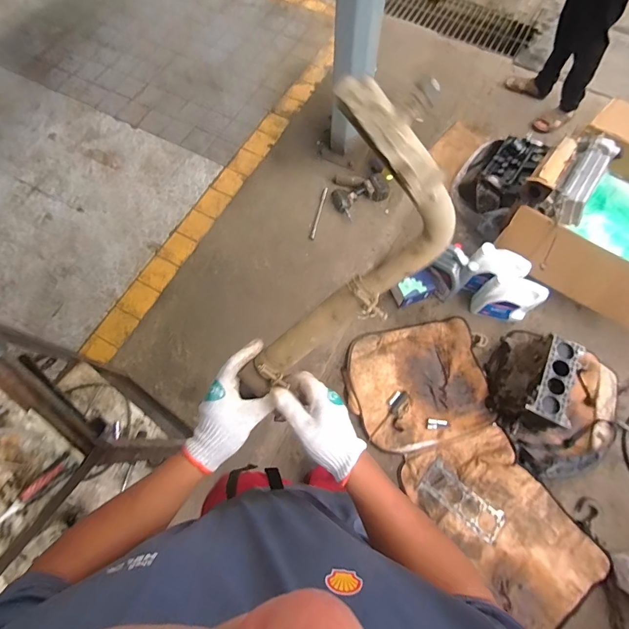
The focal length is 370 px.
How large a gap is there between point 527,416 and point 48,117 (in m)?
2.856

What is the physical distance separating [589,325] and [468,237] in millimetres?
685

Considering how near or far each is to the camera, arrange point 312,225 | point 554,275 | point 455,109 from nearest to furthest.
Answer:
point 554,275
point 312,225
point 455,109

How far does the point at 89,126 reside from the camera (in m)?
2.041

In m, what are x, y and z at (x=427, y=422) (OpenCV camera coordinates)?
(0.471, 0.448, 1.521)

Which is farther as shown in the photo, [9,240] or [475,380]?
[9,240]

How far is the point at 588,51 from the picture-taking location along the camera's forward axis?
187.1cm

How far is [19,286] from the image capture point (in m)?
1.816

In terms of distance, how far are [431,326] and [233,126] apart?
1.539 metres

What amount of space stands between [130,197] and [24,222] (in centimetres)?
55.9

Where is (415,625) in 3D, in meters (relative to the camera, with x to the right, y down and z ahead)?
(0.070, 0.215, 0.252)

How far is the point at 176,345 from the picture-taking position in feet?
5.380

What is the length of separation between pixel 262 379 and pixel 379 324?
121.1 centimetres

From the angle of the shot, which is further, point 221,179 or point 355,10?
point 221,179

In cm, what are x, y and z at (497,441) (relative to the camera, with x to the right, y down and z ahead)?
(73.9, 51.1, 147.3)

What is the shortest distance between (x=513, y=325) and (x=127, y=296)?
1.805 m

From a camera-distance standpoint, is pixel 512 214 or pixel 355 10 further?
pixel 512 214

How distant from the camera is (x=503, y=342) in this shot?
1.628 m

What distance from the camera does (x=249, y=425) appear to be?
481 mm

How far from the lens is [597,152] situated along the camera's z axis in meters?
1.557

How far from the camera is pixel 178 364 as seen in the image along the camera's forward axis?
161.3cm

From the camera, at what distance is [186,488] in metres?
0.475

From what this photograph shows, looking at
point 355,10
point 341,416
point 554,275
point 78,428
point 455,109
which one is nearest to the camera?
point 341,416
